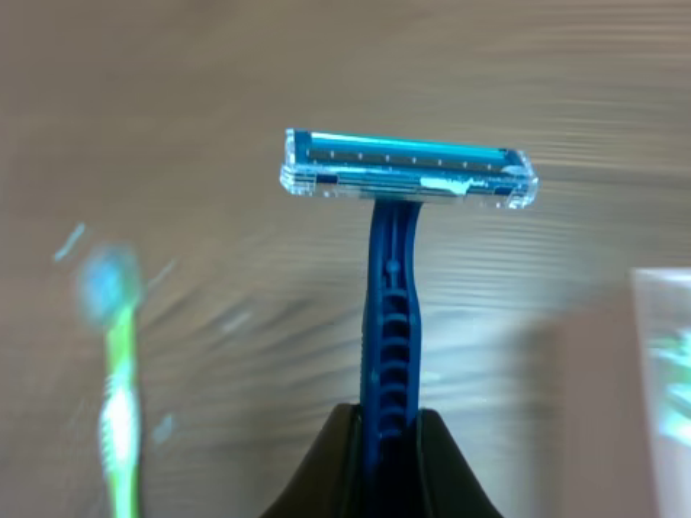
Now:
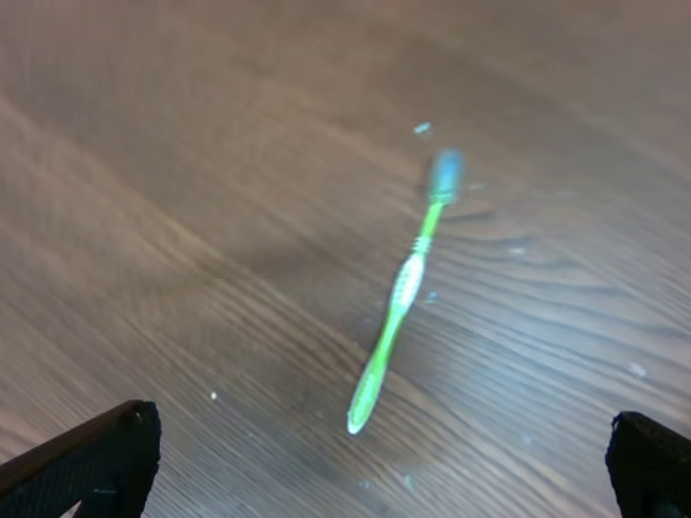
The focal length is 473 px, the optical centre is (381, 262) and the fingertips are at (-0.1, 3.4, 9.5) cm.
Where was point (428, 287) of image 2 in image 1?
[152, 423]
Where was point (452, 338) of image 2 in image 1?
[213, 466]
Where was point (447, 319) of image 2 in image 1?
[199, 446]
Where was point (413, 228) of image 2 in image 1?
[98, 369]
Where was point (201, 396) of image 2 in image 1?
out of view
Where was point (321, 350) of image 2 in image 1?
out of view
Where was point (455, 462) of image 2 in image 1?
out of view
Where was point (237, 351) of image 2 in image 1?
out of view
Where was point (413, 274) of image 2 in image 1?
[119, 424]
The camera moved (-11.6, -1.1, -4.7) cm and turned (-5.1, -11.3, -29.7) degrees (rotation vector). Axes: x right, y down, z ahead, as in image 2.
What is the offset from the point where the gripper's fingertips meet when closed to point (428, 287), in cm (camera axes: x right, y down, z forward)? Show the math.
Match in image 1: (152, 423)
Lens distortion: small
Corrected for the turn = (152, 423) rotated by (5.1, 11.3, 29.7) degrees = (224, 270)
Shift in x = 224 - 428 = -204 px
Pixels from centre = 224 - 381 = -157 px
Depth = (focal length * move right - pixels from centre * move ahead) / shift = (473 * (-11.6) - (-157) * (-4.7)) / (-204) = (-5486.8 - 737.9) / (-204) = -6224.7 / (-204) = 30.5 cm
Right of the camera = (x - centre x) * depth / focal length = (428 - 381) * 30.5 / 473 = 3.0 cm
Down from the camera = (y - centre y) * depth / focal length = (287 - 262) * 30.5 / 473 = 1.6 cm
From the fingertips = (right, down, depth) - fingertips = (3.0, 1.6, 30.5) - (-0.1, 3.4, 9.5) = (3.1, -1.8, 21.0) cm
Between the fingers? no
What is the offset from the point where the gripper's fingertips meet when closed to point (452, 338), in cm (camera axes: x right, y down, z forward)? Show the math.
Match in image 1: (213, 466)
Lens distortion: small
Corrected for the turn = (213, 466) rotated by (5.1, 11.3, 29.7) degrees = (251, 332)
Shift in x = 251 - 452 = -201 px
Pixels from centre = 251 - 381 = -130 px
Depth = (focal length * move right - pixels from centre * move ahead) / shift = (473 * (-11.6) - (-130) * (-4.7)) / (-201) = (-5486.8 - 611) / (-201) = -6097.8 / (-201) = 30.3 cm
Right of the camera = (x - centre x) * depth / focal length = (452 - 381) * 30.3 / 473 = 4.5 cm
Down from the camera = (y - centre y) * depth / focal length = (338 - 262) * 30.3 / 473 = 4.9 cm
From the fingertips = (right, down, depth) - fingertips = (4.5, 4.9, 30.3) - (-0.1, 3.4, 9.5) = (4.6, 1.5, 20.8) cm
Between the fingers? no
